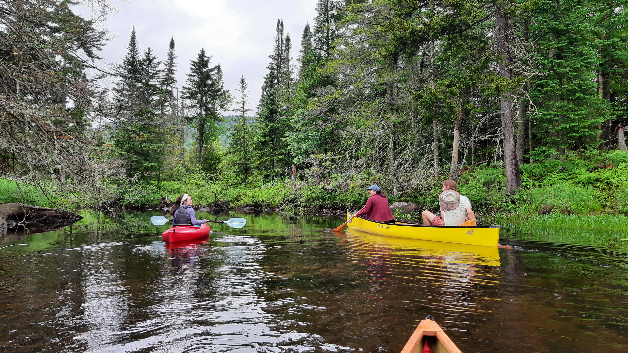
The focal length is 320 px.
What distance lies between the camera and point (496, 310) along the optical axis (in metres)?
3.38

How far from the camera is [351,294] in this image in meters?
3.97

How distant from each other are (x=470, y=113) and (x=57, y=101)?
15.1 meters

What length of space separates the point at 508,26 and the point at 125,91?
13.7m

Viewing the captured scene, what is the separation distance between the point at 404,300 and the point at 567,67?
15.4 m

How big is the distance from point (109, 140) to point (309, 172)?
12114 millimetres

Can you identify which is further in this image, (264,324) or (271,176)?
(271,176)

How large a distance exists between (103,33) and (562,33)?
18.0m

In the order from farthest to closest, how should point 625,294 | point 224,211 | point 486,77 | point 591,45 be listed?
point 224,211 > point 591,45 > point 486,77 > point 625,294

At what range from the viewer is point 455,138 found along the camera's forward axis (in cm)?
1385

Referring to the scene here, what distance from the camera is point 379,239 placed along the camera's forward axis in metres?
8.89

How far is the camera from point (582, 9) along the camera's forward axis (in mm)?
14586

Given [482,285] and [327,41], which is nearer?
[482,285]

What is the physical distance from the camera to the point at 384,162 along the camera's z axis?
60.4 ft

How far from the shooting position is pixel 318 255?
6.63 m

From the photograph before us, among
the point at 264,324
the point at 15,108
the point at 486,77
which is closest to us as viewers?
the point at 264,324

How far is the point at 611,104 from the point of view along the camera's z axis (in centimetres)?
1698

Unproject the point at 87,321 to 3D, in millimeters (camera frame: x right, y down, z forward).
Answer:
(-2322, 1487, 3240)

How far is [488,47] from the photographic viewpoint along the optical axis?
42.5ft

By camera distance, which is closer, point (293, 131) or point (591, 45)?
point (591, 45)

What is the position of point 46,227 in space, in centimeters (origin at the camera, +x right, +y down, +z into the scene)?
(-1193, 228, 1411)

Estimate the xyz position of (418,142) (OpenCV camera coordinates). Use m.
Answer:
(5.86, -1.92, 17.64)

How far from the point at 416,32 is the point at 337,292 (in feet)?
39.9
